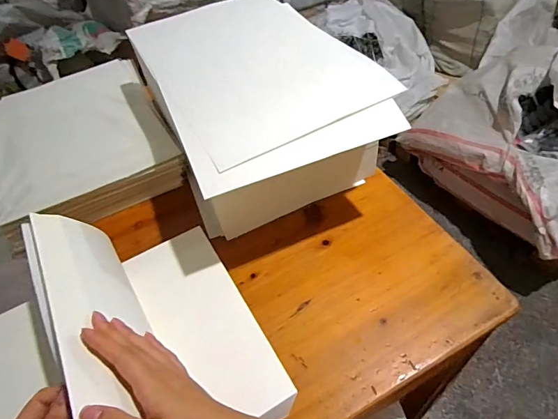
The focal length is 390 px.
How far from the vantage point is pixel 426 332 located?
1.538 ft

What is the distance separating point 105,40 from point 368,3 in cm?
117.1

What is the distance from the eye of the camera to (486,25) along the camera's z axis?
163.7 cm

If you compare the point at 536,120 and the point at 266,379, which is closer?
the point at 266,379

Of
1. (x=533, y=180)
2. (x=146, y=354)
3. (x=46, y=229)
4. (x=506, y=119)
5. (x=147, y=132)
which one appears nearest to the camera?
(x=146, y=354)

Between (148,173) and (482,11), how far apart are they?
164.3cm

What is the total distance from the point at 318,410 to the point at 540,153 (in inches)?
43.29

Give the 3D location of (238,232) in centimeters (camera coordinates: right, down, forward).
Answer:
(-5.9, 3.4, 58.5)

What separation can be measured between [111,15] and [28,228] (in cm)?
158.0

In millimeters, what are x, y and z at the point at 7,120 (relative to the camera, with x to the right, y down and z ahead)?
(-496, -163, 720)

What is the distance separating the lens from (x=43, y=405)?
354 mm

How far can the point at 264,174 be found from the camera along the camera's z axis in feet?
1.467

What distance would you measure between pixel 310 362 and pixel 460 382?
0.858m

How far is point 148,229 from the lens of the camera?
0.605 meters

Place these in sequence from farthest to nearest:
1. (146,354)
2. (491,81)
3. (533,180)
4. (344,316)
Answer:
(491,81) > (533,180) > (344,316) > (146,354)

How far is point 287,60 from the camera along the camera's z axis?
57.8 centimetres

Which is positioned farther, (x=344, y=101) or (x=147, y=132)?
(x=147, y=132)

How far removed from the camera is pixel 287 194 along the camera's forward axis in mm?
598

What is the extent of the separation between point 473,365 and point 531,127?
30.25 inches

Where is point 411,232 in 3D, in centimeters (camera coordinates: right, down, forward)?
(19.0, 3.3, 56.3)

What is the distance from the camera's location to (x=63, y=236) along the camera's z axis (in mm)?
419

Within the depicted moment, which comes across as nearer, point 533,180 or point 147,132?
point 147,132

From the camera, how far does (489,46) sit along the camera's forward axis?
1644 mm
